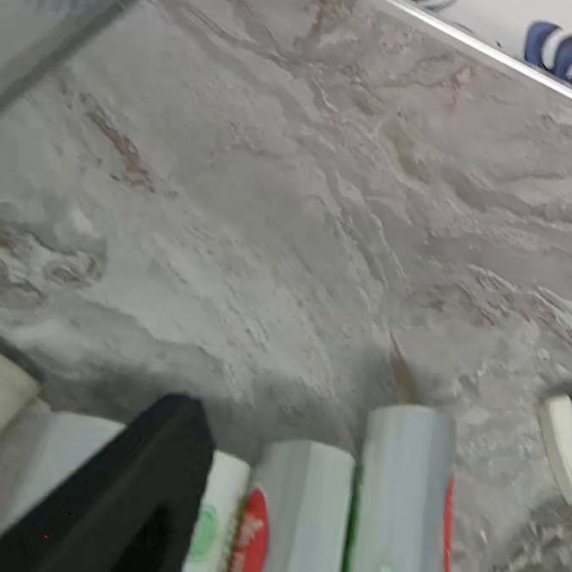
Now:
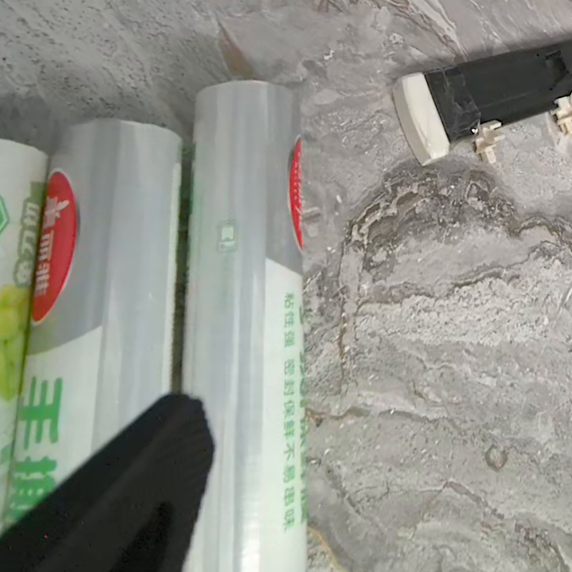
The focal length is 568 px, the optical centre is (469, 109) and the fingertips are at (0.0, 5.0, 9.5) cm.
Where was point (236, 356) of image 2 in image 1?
out of view
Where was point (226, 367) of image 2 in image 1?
out of view
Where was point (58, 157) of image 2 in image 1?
[259, 471]
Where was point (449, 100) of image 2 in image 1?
out of view
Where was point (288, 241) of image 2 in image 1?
out of view
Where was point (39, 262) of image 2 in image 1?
out of view
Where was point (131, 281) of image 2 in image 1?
out of view
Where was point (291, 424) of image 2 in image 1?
out of view
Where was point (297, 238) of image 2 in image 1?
out of view
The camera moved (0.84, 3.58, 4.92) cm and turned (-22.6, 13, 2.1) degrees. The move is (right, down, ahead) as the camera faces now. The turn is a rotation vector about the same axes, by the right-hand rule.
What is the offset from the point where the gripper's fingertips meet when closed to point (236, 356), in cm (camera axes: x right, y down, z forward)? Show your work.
In image 1: out of view, so can't triangulate
Depth by eye ≈ 22.3 cm
Right of the camera ≈ -9.2 cm
Down from the camera ≈ 9.1 cm
Offset = (right, down, depth) − fingertips = (-9.2, 9.1, 22.3) − (0.0, 5.0, 9.5) = (-9.2, 4.1, 12.8) cm
Is that point where the fingertips would close? no
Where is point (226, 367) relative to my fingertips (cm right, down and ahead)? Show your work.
In image 1: out of view, so can't triangulate
Depth by eye ≈ 22.1 cm
Right of the camera ≈ -9.5 cm
Down from the camera ≈ 9.4 cm
Offset = (right, down, depth) − fingertips = (-9.5, 9.4, 22.1) − (0.0, 5.0, 9.5) = (-9.5, 4.4, 12.6) cm
Is that point where the fingertips would close? no
